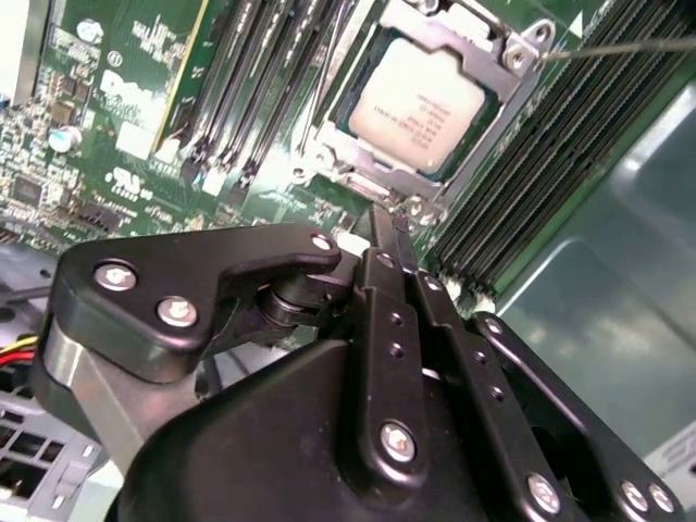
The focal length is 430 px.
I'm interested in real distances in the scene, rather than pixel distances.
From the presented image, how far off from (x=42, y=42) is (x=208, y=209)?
0.086 m

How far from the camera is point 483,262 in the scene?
20.7cm

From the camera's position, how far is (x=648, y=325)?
0.473 feet

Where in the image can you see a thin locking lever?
(620, 47)

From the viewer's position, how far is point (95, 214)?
0.196 m

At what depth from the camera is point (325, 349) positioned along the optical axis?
8.5 centimetres

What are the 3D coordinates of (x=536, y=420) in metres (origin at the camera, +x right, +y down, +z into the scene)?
(0.045, 0.039, 0.102)

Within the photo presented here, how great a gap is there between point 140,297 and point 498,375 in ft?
0.234

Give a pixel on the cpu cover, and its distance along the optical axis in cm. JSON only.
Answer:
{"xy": [514, 82], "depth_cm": 16.3}

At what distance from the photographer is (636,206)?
0.172 metres

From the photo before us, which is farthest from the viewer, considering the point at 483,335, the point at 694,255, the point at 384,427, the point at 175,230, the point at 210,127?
the point at 175,230

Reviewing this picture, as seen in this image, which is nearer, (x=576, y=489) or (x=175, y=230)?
(x=576, y=489)

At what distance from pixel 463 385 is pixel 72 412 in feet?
0.241

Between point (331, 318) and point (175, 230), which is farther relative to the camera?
point (175, 230)

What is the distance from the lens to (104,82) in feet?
0.551

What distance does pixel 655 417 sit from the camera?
0.425ft

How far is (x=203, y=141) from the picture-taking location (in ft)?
0.566

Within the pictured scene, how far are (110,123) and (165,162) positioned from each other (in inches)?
1.01

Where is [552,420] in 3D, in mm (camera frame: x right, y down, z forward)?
(47, 37, 98)
